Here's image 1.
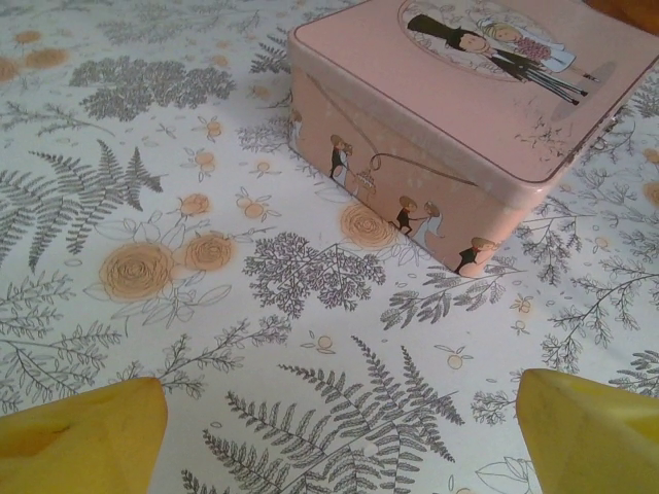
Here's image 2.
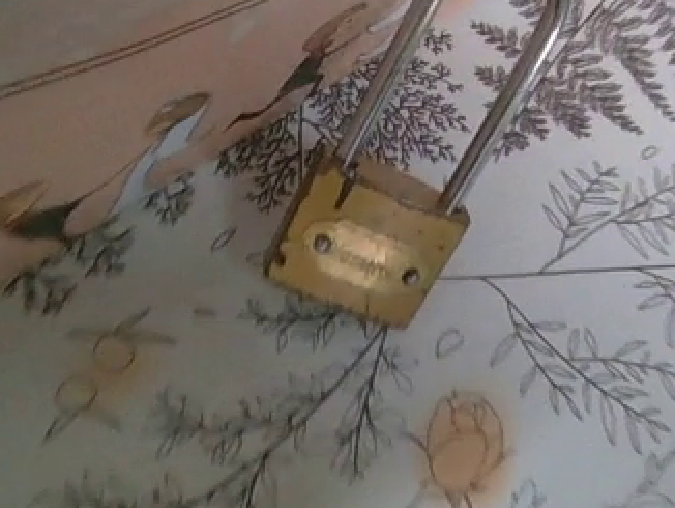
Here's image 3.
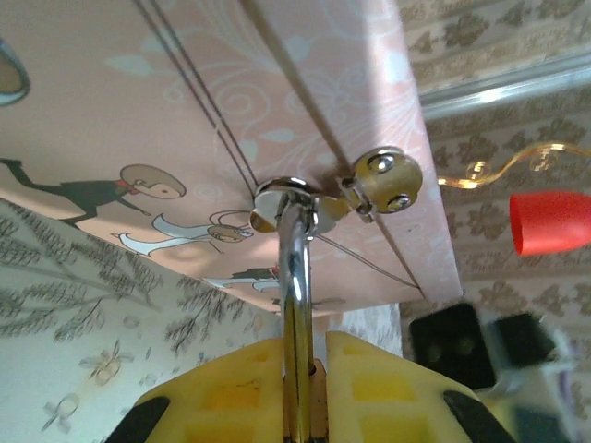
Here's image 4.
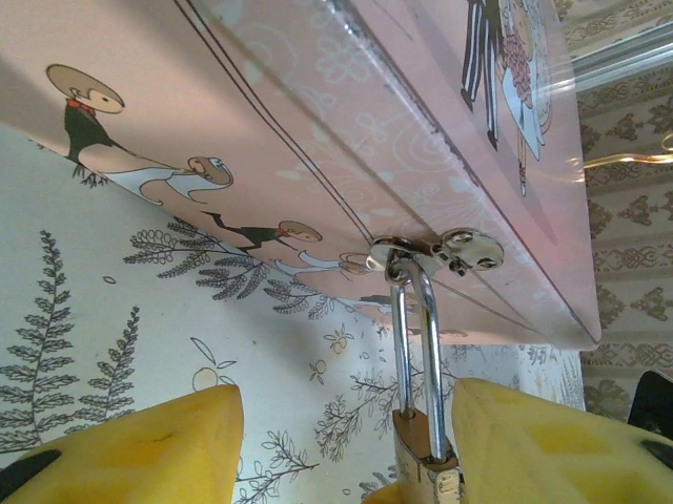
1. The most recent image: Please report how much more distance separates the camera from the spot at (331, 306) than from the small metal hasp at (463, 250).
7.0 centimetres
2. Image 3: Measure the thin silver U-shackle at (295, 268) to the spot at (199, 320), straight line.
10.0 centimetres
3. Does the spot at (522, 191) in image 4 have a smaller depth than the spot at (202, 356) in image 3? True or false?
True
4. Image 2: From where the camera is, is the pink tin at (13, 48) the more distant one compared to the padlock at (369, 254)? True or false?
False
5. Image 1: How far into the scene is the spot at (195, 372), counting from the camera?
20.3 centimetres
